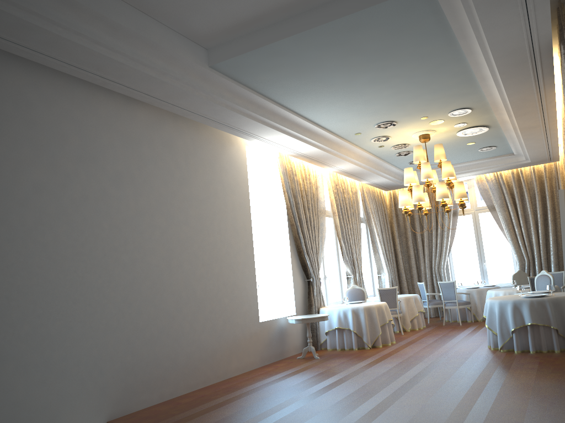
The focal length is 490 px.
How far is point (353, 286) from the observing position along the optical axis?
11626 mm

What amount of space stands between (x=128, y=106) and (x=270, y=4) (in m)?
2.51

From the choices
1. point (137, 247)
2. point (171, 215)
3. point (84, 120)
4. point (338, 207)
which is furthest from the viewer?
point (338, 207)

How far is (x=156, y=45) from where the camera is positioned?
18.6 ft

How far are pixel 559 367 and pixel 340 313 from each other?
4.18 metres

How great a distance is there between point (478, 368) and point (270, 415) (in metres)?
3.25

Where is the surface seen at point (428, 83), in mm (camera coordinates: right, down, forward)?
(2309, -2013, 7711)

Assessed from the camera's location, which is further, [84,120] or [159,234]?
[159,234]

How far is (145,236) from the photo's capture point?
22.0ft

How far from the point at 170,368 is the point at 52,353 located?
6.08 feet

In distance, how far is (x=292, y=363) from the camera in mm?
8705

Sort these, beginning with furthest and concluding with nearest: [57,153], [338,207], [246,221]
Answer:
[338,207], [246,221], [57,153]

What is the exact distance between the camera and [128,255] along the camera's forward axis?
6386mm

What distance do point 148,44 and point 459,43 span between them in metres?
3.90

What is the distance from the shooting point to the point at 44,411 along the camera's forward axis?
16.7 feet

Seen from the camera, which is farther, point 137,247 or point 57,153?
point 137,247

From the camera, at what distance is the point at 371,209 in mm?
14245

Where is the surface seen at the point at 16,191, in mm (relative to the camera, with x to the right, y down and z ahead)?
(-2819, -213, 5181)

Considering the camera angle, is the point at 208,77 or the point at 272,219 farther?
the point at 272,219

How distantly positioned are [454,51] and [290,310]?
19.1 feet

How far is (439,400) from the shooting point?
536 centimetres

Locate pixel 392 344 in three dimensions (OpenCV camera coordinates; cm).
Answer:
(222, 270, 991)

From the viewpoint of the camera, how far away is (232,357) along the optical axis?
7.95 meters
